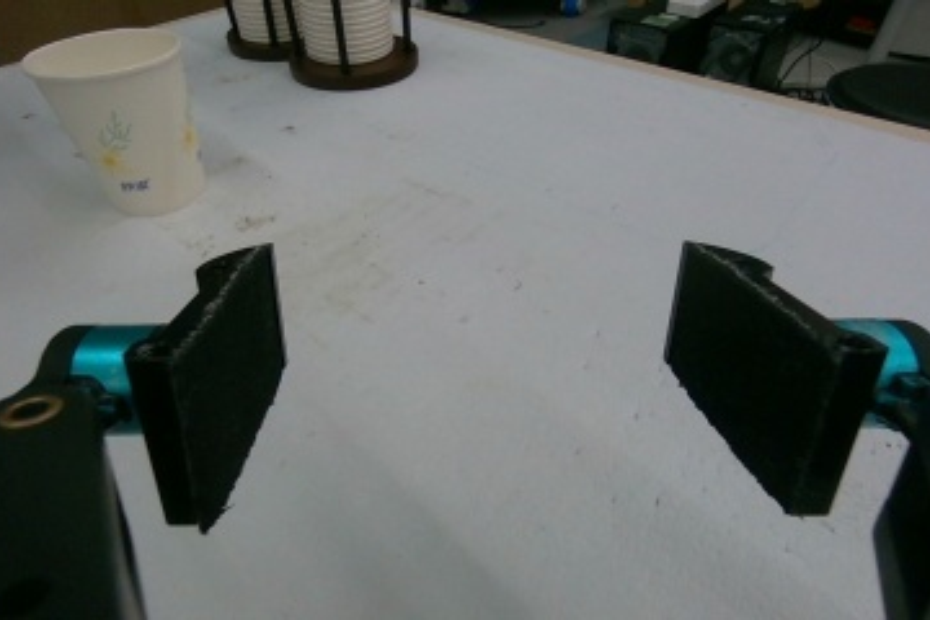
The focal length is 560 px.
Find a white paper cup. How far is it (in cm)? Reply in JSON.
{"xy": [107, 73], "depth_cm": 25.5}
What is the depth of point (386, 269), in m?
0.268
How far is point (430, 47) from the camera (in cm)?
49.8
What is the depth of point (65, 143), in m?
0.383
